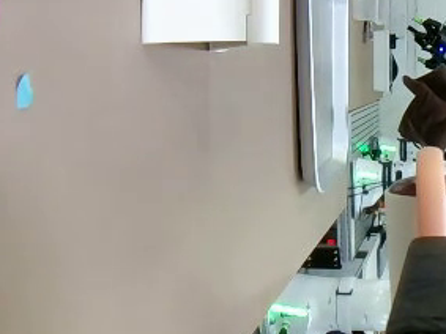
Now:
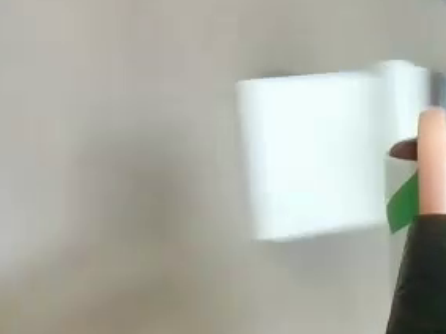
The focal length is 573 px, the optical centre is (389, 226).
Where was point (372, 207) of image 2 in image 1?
[238, 28]
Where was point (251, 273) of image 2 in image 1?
[131, 68]
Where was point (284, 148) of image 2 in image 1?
out of view
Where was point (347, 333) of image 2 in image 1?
[202, 155]
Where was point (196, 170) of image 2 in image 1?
out of view
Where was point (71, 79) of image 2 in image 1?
out of view
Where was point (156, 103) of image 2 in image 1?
out of view
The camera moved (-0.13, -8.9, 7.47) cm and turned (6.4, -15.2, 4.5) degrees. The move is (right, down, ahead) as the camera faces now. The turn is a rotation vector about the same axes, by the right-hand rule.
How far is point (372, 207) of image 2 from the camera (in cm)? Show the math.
In image 1: (238, 28)
Lens distortion: too large to triangulate
Estimated depth ≈ 38.4 cm
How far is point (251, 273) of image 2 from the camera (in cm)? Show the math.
In image 1: (131, 68)
Lens distortion: too large to triangulate
Estimated depth ≈ 35.3 cm
